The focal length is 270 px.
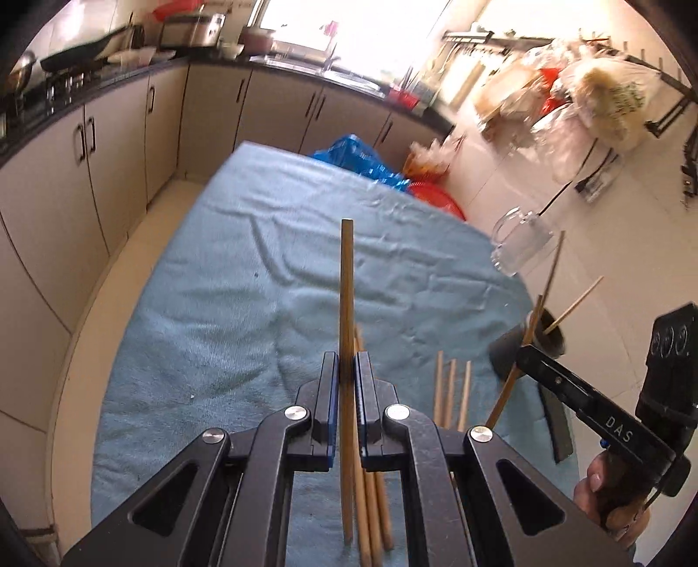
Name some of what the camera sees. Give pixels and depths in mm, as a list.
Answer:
- blue towel (244, 305): 251 mm

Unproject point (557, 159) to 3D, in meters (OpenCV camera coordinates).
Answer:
(0.604, -0.376, 0.517)

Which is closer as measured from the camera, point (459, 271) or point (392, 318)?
point (392, 318)

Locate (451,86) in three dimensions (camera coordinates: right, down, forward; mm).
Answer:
(622, -1212, 1157)

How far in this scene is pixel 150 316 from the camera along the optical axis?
19.8 cm

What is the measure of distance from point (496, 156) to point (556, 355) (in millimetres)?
917

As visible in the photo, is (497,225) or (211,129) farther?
(211,129)

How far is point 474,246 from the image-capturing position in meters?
0.550

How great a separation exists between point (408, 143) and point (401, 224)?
106.9 centimetres

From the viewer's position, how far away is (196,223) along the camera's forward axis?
28.4 cm

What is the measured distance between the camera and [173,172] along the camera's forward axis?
4.099 feet

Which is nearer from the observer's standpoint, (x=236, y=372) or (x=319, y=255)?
(x=236, y=372)

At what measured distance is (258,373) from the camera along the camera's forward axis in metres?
0.217

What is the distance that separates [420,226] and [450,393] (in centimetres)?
32.5

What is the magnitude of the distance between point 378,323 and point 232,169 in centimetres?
33.0

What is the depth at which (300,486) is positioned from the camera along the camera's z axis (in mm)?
170

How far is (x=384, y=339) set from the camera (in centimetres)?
29.6

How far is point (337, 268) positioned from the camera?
334mm
